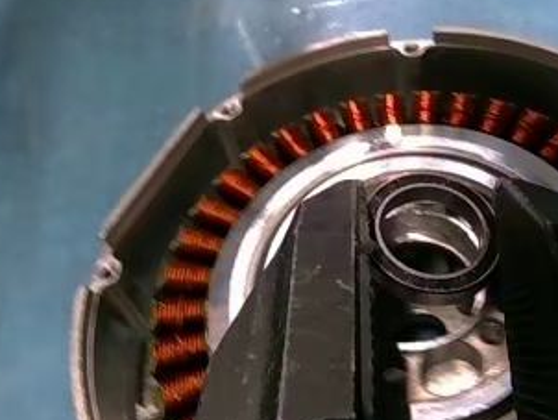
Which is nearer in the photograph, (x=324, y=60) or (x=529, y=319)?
(x=529, y=319)

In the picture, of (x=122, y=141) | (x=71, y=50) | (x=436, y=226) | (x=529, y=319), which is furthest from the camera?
(x=71, y=50)

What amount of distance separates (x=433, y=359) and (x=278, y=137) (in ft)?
0.13

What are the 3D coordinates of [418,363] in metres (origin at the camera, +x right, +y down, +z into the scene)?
(0.017, 0.018, 0.089)

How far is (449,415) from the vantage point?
84 mm

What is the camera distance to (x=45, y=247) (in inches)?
6.03

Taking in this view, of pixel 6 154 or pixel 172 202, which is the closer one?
pixel 172 202

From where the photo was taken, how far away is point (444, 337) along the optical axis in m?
0.09

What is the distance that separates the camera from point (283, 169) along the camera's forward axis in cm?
10.8

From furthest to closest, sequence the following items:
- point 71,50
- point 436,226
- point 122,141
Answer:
point 71,50, point 122,141, point 436,226

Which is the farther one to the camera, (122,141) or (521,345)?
(122,141)

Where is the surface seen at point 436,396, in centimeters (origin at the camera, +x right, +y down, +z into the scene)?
(1.9, 2.2, 8.7)

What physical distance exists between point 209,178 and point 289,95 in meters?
0.02

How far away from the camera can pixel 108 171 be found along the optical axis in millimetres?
161

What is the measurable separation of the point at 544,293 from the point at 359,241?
2.1 centimetres

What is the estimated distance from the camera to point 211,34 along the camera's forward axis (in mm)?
181

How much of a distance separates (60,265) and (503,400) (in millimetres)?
96

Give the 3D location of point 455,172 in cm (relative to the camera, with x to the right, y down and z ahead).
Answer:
(2.5, -0.5, 10.3)

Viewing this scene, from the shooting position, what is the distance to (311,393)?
0.06 meters

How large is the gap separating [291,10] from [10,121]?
0.07 meters

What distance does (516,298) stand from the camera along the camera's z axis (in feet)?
0.28

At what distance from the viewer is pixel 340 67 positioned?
0.364 feet
